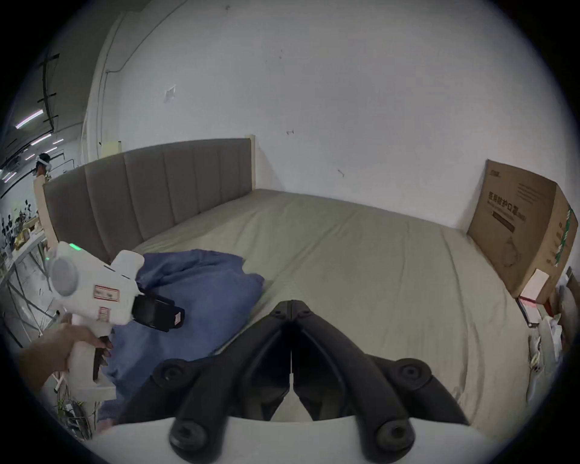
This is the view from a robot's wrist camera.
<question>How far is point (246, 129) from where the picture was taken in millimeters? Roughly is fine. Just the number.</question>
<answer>1035</answer>
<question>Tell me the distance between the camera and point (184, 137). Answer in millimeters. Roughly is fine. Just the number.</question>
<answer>1277</answer>
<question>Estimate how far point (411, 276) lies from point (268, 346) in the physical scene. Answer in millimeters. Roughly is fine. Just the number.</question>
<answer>497</answer>
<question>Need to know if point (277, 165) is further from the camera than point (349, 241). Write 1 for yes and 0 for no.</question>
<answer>1</answer>
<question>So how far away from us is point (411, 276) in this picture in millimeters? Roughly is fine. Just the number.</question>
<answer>403</answer>
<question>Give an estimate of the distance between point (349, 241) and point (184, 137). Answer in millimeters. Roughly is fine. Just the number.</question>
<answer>1691</answer>
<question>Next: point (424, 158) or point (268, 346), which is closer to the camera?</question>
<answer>point (268, 346)</answer>
